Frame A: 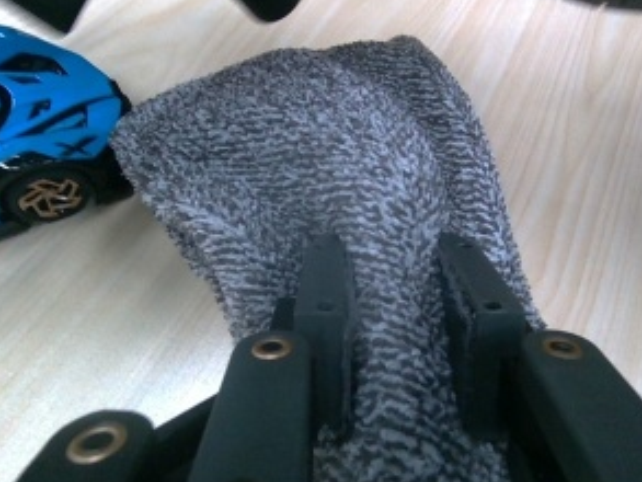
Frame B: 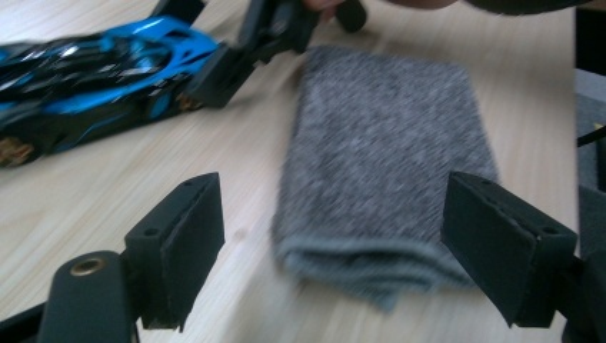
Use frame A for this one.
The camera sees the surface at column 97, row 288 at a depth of 14.4 cm.
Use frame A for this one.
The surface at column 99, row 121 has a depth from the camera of 15.3 cm.
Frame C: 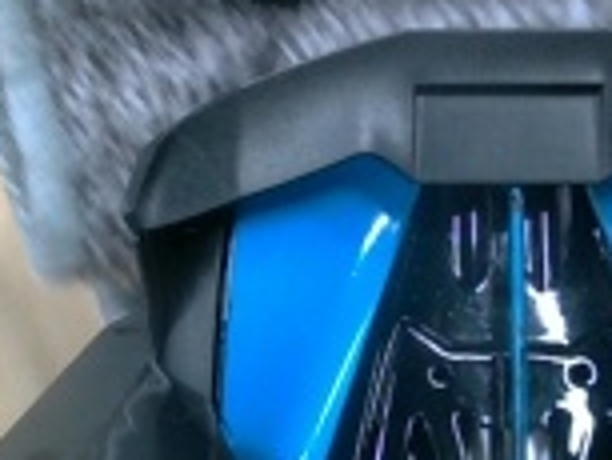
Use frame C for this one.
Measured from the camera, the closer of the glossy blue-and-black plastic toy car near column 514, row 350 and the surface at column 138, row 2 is the glossy blue-and-black plastic toy car near column 514, row 350.
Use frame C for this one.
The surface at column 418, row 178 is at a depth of 7.6 cm.
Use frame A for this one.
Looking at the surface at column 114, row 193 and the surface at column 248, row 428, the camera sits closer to the surface at column 248, row 428.
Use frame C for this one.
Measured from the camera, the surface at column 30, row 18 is 10.6 cm away.
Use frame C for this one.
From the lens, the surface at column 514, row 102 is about 7.6 cm away.
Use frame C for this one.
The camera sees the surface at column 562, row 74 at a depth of 7.4 cm.
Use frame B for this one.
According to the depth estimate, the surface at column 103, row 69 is 16.2 cm from the camera.
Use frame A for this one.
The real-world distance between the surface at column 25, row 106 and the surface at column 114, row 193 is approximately 3.6 cm.
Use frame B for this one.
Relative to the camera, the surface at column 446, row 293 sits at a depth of 14.2 cm.
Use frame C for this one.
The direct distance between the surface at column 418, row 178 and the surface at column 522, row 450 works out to 2.6 cm.
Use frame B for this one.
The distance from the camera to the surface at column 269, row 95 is 20.4 cm.
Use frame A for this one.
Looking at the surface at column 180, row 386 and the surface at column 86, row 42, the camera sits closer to the surface at column 180, row 386.
